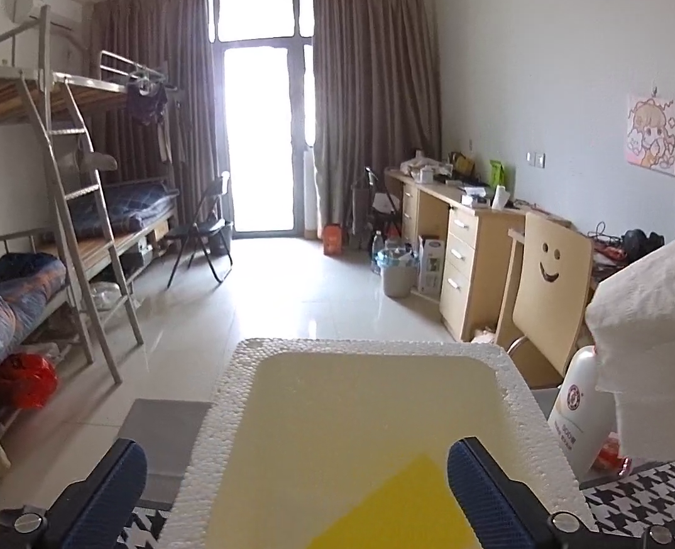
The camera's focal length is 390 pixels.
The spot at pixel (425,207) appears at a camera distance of 2.51 metres.
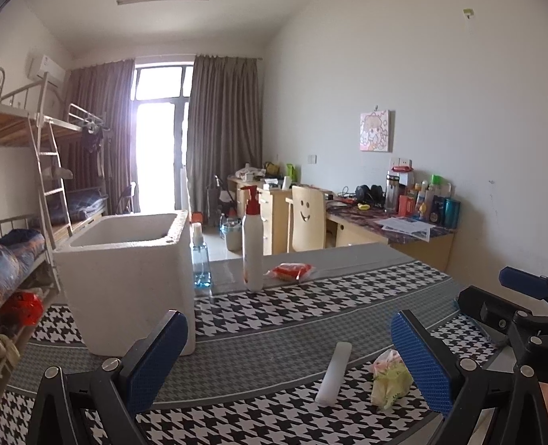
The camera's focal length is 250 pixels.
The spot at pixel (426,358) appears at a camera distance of 0.07 metres.
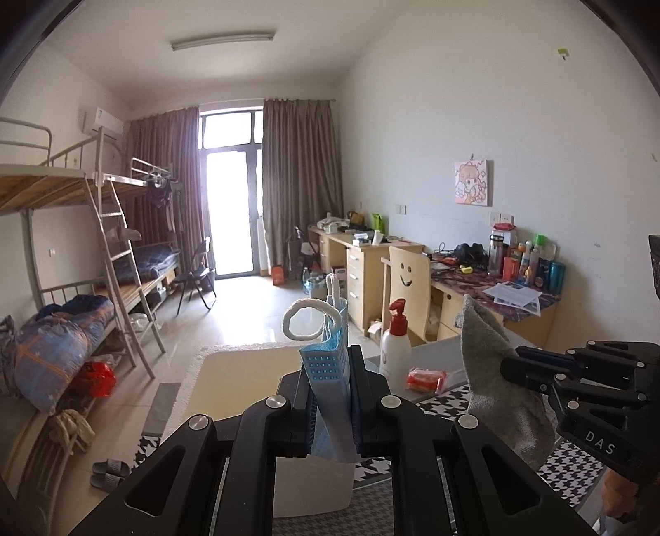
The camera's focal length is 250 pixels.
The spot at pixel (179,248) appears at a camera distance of 3.08 metres.
